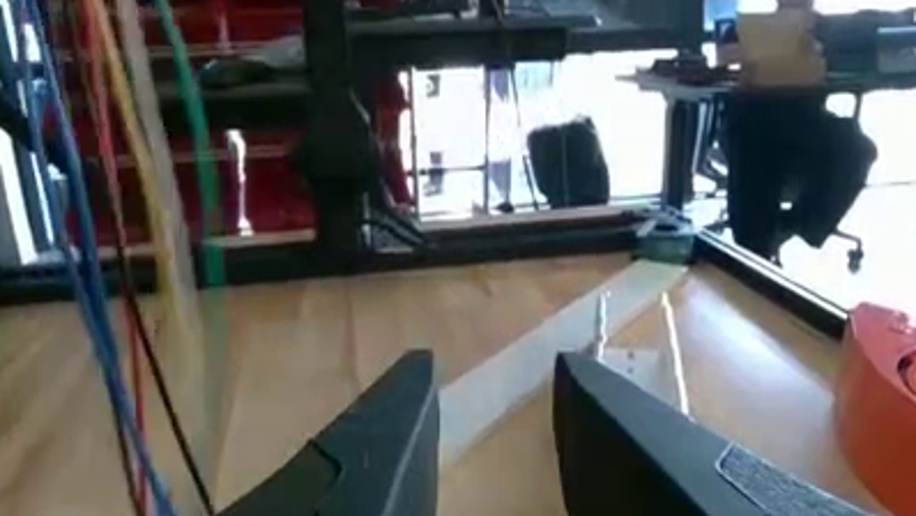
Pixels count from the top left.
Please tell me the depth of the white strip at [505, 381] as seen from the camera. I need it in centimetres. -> ~49.7 cm
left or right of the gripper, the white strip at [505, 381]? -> right
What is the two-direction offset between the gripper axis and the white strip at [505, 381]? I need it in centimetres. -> 3.7 cm right, then 19.6 cm down
